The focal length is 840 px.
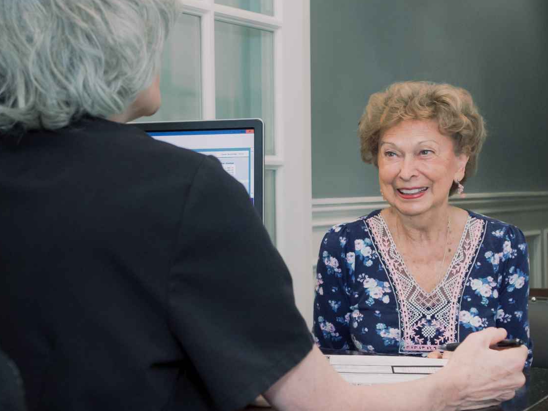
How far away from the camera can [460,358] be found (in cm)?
128

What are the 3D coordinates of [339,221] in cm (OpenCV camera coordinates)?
(29, 7, 372)

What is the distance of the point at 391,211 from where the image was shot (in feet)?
7.29

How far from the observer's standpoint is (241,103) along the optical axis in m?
2.66

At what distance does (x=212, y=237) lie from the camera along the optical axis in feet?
2.54

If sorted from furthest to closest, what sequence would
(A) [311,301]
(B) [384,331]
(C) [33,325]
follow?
(A) [311,301], (B) [384,331], (C) [33,325]

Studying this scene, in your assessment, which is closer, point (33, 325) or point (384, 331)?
point (33, 325)

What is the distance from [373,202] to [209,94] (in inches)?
63.5

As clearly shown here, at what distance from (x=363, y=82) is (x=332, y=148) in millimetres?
400

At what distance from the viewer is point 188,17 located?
2.43m

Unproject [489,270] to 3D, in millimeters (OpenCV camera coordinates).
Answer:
(508, 153, 2019)

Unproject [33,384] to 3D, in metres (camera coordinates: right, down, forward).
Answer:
(-0.22, 0.16, 0.74)

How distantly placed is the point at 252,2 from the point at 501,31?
9.41 ft

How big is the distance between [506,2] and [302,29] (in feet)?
9.00

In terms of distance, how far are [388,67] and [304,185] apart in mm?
1404

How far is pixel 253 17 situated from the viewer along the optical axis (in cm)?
267

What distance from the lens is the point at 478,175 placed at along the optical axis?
486cm

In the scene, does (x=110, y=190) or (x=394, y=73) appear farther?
(x=394, y=73)

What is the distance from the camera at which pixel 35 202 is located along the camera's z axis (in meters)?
0.74

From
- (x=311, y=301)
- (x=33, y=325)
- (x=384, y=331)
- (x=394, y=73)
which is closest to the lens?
(x=33, y=325)

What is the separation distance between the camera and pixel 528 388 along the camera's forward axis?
1.43m

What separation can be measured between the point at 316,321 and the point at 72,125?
55.5 inches

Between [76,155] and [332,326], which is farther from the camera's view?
[332,326]
